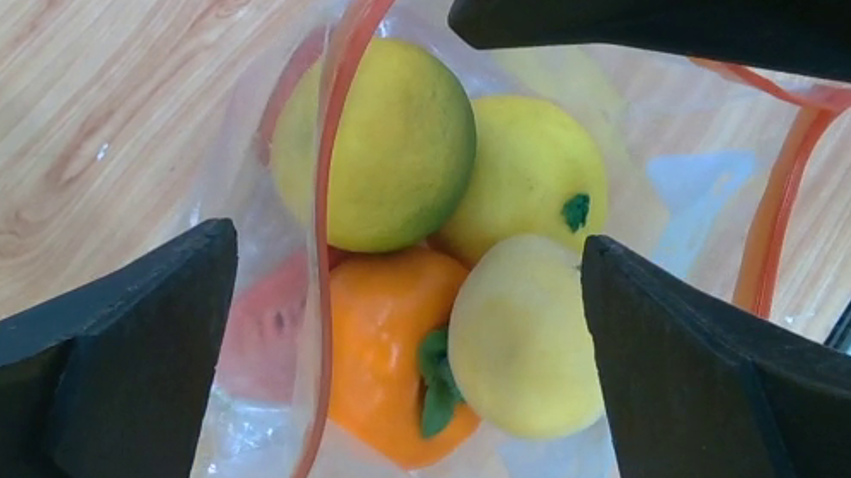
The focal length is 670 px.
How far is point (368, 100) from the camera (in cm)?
21.1
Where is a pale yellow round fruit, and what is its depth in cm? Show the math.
Location: (523, 364)
Edge pixels: (501, 242), (536, 439)
Size in the image = √((536 - 501)² + (439 - 242)²) = 200 px
Physical size ≈ 6.1 cm
Depth = focal length · physical size / size in the image = 670 · 6.1 / 200 = 20.4 cm
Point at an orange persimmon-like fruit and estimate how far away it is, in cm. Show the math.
Location: (392, 300)
Edge pixels: (391, 254), (408, 467)
Size in the image = √((408 - 391)² + (467 - 254)²) = 214 px
Physical size ≈ 7.3 cm
Depth = focal length · physical size / size in the image = 670 · 7.3 / 214 = 22.9 cm
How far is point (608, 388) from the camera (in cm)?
12.6
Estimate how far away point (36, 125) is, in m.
0.366
